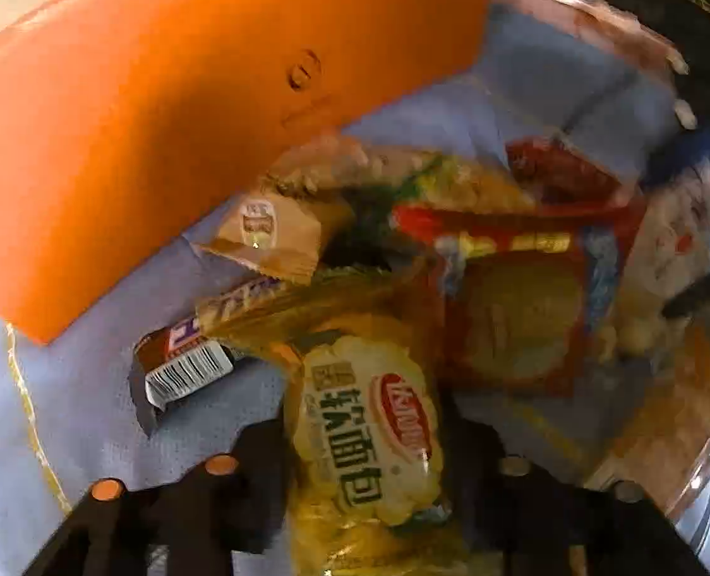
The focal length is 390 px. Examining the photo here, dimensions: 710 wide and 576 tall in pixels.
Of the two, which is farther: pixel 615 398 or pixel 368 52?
pixel 368 52

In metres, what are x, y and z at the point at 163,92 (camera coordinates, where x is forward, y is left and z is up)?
(0.118, 0.071, 0.073)

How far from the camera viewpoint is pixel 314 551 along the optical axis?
0.238 ft

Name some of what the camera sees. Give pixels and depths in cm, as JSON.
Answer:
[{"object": "barcode", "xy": [181, 361], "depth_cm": 11.1}, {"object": "red cracker packet", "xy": [517, 317], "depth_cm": 9.3}, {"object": "tan packet", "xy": [270, 230], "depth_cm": 12.0}, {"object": "yellow soft-bread packet", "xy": [371, 424], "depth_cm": 8.2}, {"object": "orange box", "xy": [169, 91], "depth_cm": 11.9}]

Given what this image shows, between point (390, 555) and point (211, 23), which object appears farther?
point (211, 23)

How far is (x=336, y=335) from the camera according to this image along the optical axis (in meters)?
0.09

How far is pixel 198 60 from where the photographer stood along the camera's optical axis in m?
0.12

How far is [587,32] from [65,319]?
1.731ft

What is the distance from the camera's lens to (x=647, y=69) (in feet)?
0.90

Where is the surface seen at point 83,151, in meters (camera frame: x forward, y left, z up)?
(0.107, 0.097, 0.050)

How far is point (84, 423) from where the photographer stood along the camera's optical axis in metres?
0.11

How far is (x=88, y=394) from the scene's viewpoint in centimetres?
11.9

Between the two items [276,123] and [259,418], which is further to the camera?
[276,123]

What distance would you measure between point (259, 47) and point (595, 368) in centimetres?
17.9

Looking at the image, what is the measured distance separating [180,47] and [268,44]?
1.53 inches

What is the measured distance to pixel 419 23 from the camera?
0.18 m

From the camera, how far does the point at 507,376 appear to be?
105 millimetres

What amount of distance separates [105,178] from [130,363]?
7.1 cm
